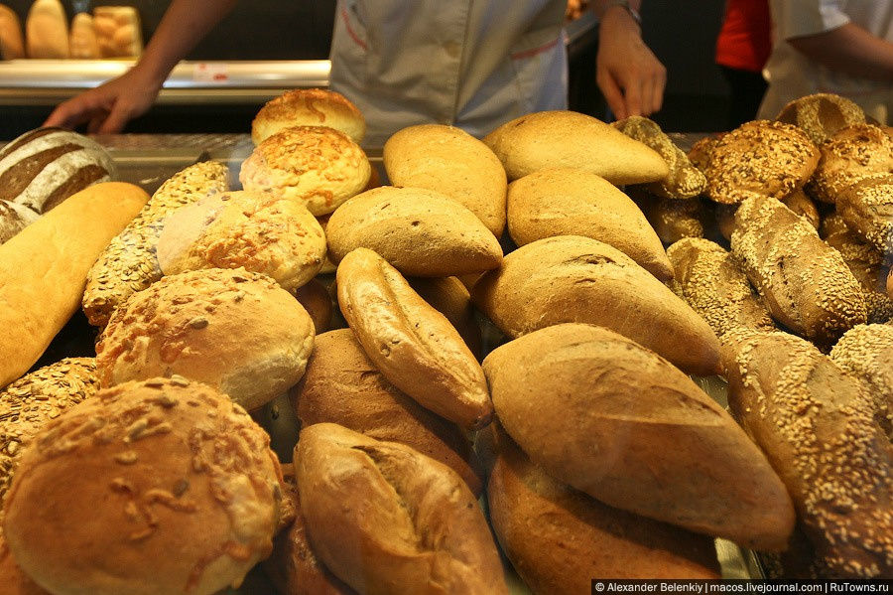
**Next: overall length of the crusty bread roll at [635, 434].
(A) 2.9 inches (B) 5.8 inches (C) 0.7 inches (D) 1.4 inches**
(B)

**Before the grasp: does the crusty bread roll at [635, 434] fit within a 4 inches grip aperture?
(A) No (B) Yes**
(B)

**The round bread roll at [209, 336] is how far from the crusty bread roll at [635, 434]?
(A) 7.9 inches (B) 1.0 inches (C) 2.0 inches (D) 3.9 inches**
(A)

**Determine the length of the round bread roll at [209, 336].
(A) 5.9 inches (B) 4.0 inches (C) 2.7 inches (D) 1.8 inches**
(B)

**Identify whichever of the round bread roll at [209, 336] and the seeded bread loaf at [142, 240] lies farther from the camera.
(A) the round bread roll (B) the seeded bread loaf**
(B)

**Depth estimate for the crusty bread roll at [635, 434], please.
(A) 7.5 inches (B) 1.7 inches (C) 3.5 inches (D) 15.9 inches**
(D)

